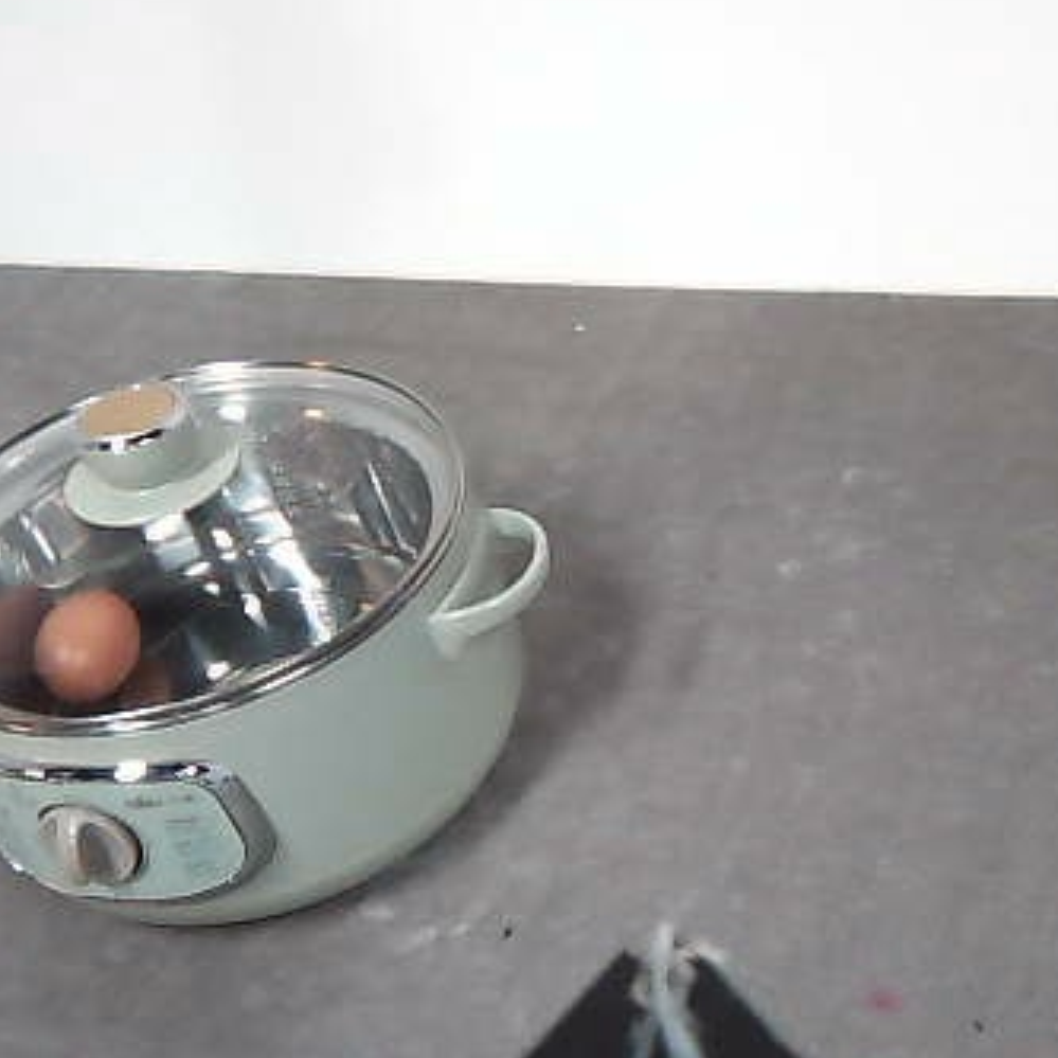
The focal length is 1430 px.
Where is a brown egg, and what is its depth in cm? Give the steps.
Pixel: (87, 646)
Edges: (47, 686), (128, 605)
Size in pixels = sqrt((128 - 47)^2 + (686 - 605)^2) = 115 px
Physical size: about 4.9 cm
Distance = focal length * physical size / size in pixels = 1430 * 4.9 / 115 = 60.9 cm
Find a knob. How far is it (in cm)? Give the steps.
Pixel: (93, 846)
Edges: (46, 845), (138, 845)
Size in pixels = 138 - 46 = 92 px
Physical size: about 3.6 cm
Distance = focal length * physical size / size in pixels = 1430 * 3.6 / 92 = 56.0 cm
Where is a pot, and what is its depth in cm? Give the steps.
Pixel: (208, 640)
Edges: (120, 387), (358, 879)
Size in pixels = sqrt((358 - 120)^2 + (879 - 387)^2) = 547 px
Physical size: about 23.4 cm
Distance = focal length * physical size / size in pixels = 1430 * 23.4 / 547 = 61.2 cm
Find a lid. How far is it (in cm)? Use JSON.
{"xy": [208, 529], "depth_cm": 65.5}
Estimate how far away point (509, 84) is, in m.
0.88
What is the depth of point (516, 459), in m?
0.82
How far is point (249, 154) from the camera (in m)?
0.96
